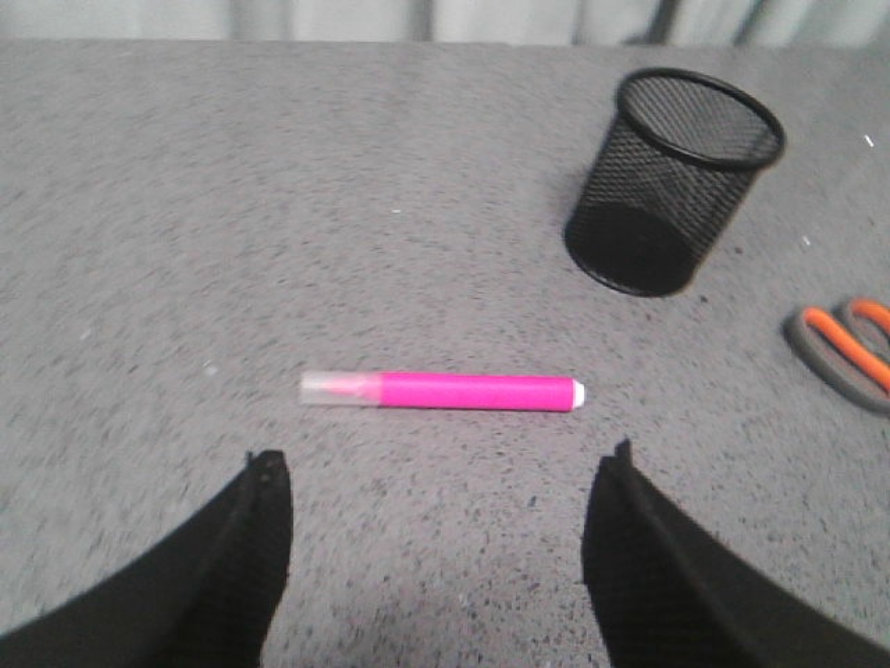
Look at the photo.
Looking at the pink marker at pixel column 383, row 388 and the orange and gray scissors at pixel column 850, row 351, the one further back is the orange and gray scissors.
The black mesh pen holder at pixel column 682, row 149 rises 9.8 centimetres from the countertop.
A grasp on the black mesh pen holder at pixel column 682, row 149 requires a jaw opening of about 7.4 centimetres.
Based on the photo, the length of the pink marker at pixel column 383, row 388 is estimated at 13.1 centimetres.
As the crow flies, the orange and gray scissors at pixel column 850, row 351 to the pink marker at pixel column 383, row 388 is 25.9 centimetres.
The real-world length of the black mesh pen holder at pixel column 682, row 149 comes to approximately 12.4 centimetres.
